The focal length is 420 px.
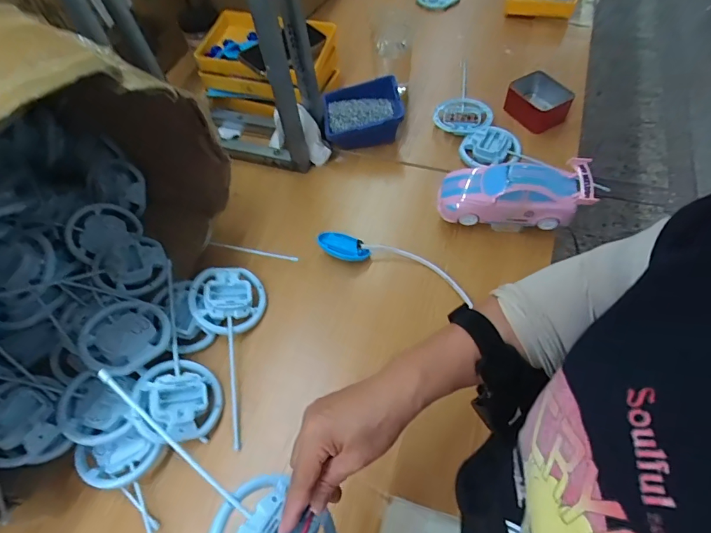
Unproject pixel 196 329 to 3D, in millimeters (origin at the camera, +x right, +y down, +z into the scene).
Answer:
(-224, 89, 589)

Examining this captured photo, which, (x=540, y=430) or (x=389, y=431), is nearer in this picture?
(x=540, y=430)

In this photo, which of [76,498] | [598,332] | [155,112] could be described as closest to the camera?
[598,332]

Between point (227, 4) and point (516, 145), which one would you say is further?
point (227, 4)

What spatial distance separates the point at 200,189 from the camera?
0.642m

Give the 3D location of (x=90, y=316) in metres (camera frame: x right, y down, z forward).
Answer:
(-0.357, 0.067, 0.563)

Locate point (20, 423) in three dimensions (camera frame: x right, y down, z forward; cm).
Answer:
(-39.6, 18.6, 49.3)

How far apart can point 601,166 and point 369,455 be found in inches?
64.34

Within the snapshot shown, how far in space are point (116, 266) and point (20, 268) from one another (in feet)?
0.386

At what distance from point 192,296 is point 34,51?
1.045 feet

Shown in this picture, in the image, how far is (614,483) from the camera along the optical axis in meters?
0.168

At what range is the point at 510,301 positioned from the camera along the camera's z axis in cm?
35.4

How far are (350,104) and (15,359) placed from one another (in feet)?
2.077

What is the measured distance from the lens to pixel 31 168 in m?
0.645

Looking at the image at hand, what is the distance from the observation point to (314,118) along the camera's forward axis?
693 millimetres

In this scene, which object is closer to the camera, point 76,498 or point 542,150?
point 76,498

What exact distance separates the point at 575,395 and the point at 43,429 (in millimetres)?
581

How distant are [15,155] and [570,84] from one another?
1.072m

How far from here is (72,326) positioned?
553 mm

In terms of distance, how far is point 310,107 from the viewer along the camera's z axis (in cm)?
68.1

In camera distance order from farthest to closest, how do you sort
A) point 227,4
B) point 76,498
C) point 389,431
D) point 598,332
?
1. point 227,4
2. point 76,498
3. point 389,431
4. point 598,332

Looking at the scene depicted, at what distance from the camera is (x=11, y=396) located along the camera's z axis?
0.503 metres

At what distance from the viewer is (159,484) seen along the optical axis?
1.657ft
